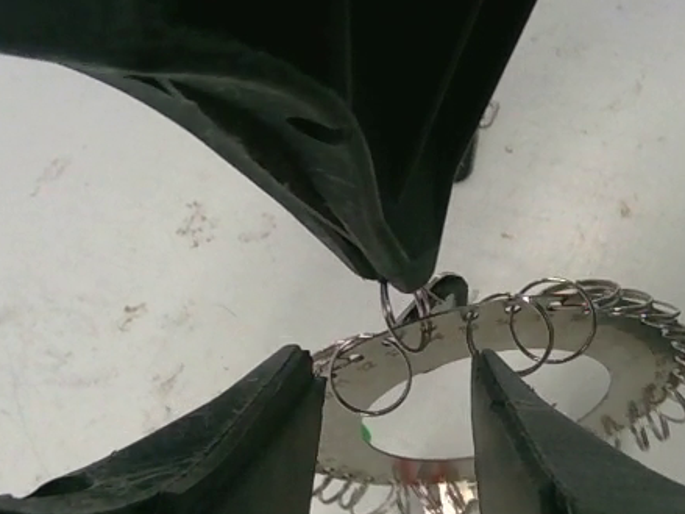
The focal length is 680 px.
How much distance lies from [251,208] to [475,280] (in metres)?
0.157

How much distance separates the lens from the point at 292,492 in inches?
4.64

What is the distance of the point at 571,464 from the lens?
79mm

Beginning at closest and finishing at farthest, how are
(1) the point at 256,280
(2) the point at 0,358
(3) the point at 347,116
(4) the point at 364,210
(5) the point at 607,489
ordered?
(5) the point at 607,489 → (3) the point at 347,116 → (4) the point at 364,210 → (1) the point at 256,280 → (2) the point at 0,358

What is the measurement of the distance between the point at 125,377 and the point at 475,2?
1.117ft

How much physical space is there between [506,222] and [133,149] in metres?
0.282

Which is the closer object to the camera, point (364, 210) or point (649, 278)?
point (364, 210)

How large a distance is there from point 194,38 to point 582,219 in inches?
13.05

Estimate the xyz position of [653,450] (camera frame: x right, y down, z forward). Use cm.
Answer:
(14.1, 8.7, 28.9)

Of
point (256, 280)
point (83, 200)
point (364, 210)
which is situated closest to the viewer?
point (364, 210)

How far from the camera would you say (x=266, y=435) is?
99 millimetres

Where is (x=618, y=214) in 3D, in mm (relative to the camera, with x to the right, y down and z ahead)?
(152, -23, 358)

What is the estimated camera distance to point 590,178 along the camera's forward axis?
376mm

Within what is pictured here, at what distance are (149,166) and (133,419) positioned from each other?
0.621ft

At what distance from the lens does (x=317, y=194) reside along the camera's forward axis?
127 mm

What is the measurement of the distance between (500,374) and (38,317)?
396 mm

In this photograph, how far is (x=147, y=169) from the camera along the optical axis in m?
0.492

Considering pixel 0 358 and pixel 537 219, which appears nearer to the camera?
pixel 537 219

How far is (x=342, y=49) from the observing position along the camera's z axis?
0.090m

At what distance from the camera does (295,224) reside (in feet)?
1.390

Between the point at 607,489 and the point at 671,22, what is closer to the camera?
the point at 607,489

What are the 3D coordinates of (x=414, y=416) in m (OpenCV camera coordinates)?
(0.036, 0.080, 0.334)

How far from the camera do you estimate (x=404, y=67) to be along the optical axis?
0.123 metres
